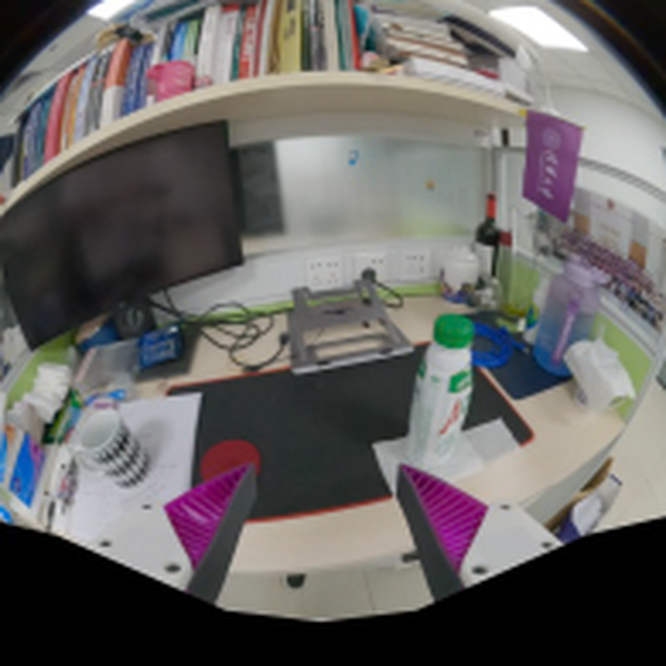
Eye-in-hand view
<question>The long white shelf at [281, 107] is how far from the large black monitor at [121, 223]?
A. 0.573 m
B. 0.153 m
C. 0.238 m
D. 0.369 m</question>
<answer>D</answer>
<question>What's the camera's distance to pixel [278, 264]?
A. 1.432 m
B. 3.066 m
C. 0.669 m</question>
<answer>C</answer>
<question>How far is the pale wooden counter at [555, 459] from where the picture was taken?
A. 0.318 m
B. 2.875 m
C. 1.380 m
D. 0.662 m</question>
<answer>A</answer>
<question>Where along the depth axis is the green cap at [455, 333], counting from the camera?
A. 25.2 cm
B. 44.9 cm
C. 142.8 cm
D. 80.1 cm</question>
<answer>A</answer>
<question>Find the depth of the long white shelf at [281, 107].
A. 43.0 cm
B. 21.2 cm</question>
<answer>A</answer>
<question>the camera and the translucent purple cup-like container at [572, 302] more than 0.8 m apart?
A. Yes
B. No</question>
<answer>B</answer>
